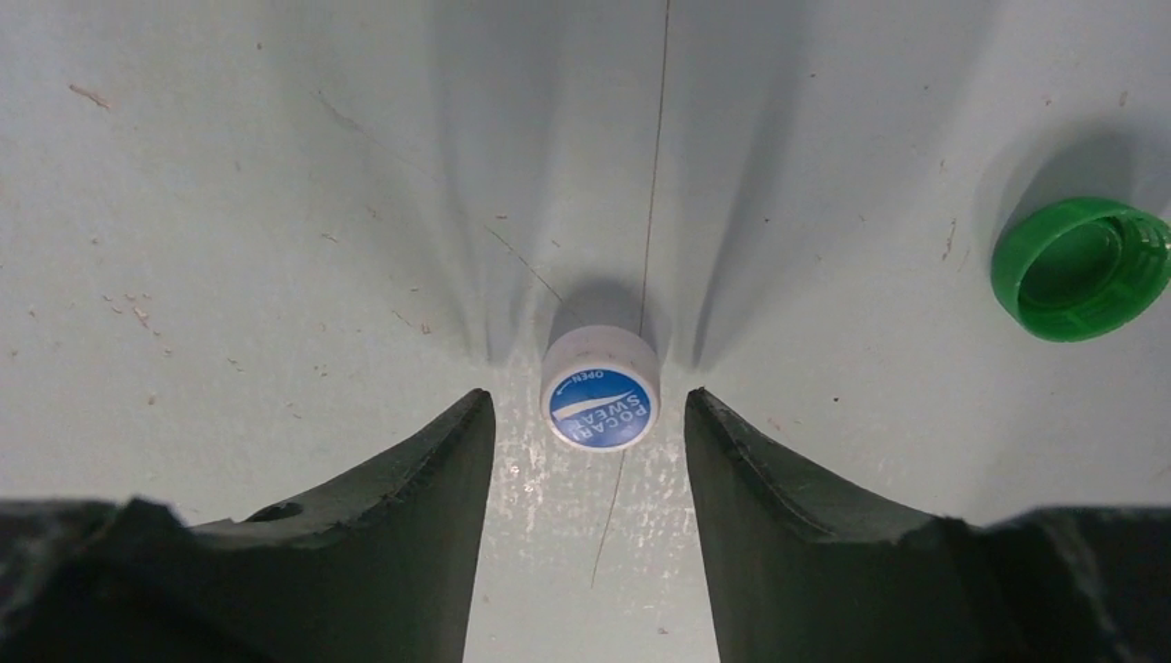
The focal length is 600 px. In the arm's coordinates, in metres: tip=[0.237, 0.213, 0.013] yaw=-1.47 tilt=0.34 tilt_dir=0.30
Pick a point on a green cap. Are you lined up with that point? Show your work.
Green cap: at (1083, 256)
Spot straight below the gripper: (587, 403)
Gap right in the picture ≈ 0.109 m
Gap up in the picture ≈ 0.039 m
Picture right, in the arm's axes = (cos(yaw), sin(yaw)) = (cos(-1.47), sin(-1.47)) = (0.101, -0.995)
Picture up, in the arm's axes = (-sin(yaw), cos(yaw)) = (0.995, 0.101)
Move = gap right * picture right + gap up * picture up = 0.109 * (0.101, -0.995) + 0.039 * (0.995, 0.101) = (0.050, -0.105) m
New position = tip + move = (0.237, 0.213) + (0.050, -0.105) = (0.287, 0.108) m
Length of the move = sqrt(0.050^2 + (-0.105)^2) = 0.116 m
Lined up (within 0.02 m)? 0.116 >= 0.02, so no
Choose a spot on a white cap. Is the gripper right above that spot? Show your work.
White cap: at (599, 369)
Spot straight below the gripper: (587, 403)
Gap right in the picture ≈ 0.003 m
Gap up in the picture ≈ 0.015 m
Picture right, in the arm's axes = (cos(yaw), sin(yaw)) = (cos(-1.47), sin(-1.47)) = (0.101, -0.995)
Picture up, in the arm's axes = (-sin(yaw), cos(yaw)) = (0.995, 0.101)
Move = gap right * picture right + gap up * picture up = 0.003 * (0.101, -0.995) + 0.015 * (0.995, 0.101) = (0.015, -0.001) m
New position = tip + move = (0.237, 0.213) + (0.015, -0.001) = (0.252, 0.212) m
Length of the move = sqrt(0.015^2 + (-0.001)^2) = 0.015 m
Lined up (within 0.02 m)? 0.015 < 0.02, so yes
